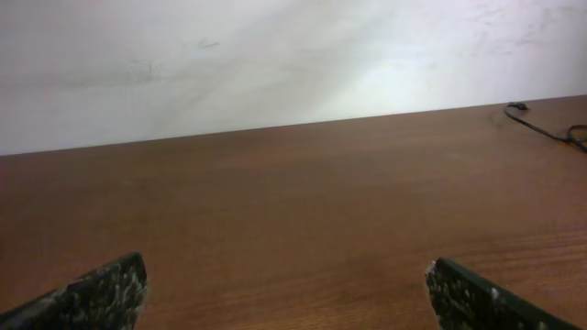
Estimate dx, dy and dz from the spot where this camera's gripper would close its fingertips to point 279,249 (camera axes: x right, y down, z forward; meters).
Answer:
(-0.015, 0.059, 0.234)

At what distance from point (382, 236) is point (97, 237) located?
0.342 m

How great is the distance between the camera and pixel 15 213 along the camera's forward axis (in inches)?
16.13

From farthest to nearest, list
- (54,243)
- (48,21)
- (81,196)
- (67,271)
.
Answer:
(48,21) > (81,196) > (54,243) > (67,271)

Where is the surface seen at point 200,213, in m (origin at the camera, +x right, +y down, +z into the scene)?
(-0.123, 0.063, 0.392)

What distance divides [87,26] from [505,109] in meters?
0.834

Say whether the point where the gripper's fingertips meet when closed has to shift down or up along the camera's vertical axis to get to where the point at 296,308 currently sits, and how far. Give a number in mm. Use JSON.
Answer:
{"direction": "down", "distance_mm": 95}

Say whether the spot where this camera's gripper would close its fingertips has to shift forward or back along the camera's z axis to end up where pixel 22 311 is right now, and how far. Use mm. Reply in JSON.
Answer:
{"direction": "back", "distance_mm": 36}

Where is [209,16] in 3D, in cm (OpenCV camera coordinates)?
(-14.6, -25.9, 51.3)

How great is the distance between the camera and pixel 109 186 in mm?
459

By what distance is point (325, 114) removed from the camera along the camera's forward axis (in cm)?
63.4

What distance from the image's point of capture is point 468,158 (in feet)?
1.577

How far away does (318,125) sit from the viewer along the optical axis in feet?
2.039

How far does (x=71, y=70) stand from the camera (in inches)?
20.52

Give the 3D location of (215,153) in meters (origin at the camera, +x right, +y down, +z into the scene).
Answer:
(-0.140, -0.022, 0.537)

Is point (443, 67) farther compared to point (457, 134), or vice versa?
point (443, 67)

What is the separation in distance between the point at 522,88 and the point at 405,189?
0.495 metres

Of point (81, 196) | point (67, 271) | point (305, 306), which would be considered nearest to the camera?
point (305, 306)

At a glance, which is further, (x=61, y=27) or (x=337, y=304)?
(x=61, y=27)

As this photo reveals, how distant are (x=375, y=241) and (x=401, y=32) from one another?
1.427 feet

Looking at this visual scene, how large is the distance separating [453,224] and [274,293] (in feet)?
0.737

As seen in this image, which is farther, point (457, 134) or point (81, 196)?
point (457, 134)

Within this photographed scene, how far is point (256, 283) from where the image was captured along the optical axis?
292 millimetres

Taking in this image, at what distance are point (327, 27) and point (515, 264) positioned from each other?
0.465 m

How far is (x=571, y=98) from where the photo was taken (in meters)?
0.685

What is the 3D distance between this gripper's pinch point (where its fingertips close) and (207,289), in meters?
0.229

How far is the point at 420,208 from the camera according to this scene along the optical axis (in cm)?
37.8
